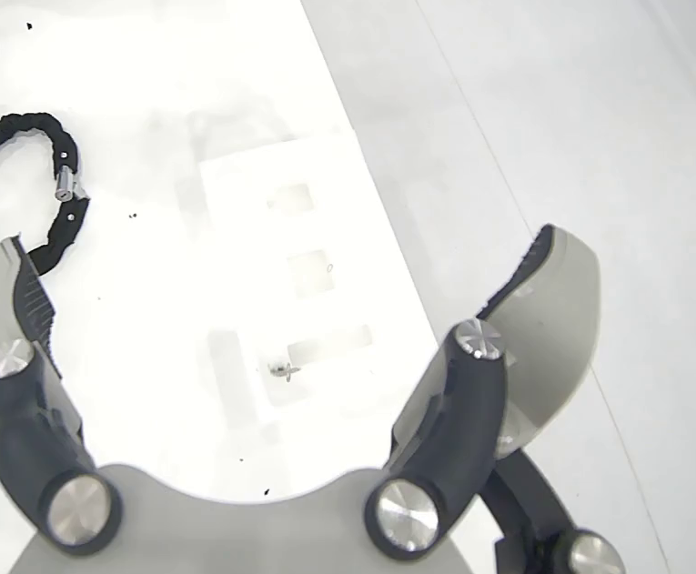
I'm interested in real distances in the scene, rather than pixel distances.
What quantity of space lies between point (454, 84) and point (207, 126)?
1025mm

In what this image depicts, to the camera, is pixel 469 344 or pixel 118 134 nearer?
pixel 469 344

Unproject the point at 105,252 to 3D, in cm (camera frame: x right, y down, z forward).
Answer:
(-28.4, -3.7, 46.7)

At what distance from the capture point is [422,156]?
49.06 inches

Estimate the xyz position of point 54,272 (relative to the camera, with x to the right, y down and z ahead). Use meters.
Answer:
(-0.337, -0.012, 0.449)

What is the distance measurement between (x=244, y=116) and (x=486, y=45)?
45.18 inches

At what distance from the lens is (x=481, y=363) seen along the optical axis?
0.276 feet

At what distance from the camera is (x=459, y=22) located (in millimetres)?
1346

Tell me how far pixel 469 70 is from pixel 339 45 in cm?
41.5

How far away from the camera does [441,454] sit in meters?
0.07

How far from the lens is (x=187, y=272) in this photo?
492mm

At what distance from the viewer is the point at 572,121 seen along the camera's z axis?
1401 mm

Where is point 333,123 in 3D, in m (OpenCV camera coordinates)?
(-0.019, -0.215, 0.553)

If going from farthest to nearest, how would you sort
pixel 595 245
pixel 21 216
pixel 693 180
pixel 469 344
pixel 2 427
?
pixel 693 180 → pixel 595 245 → pixel 21 216 → pixel 469 344 → pixel 2 427

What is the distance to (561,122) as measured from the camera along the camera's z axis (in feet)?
4.56

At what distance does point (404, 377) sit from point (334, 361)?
3.08 inches

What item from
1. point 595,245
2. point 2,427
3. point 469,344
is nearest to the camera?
point 2,427

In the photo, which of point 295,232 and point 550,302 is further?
point 295,232

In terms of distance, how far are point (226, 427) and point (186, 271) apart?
17.9 cm

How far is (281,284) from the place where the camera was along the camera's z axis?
0.49 meters

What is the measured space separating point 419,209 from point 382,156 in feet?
0.59

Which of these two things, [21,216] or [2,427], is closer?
[2,427]

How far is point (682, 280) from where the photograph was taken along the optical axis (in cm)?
141.9
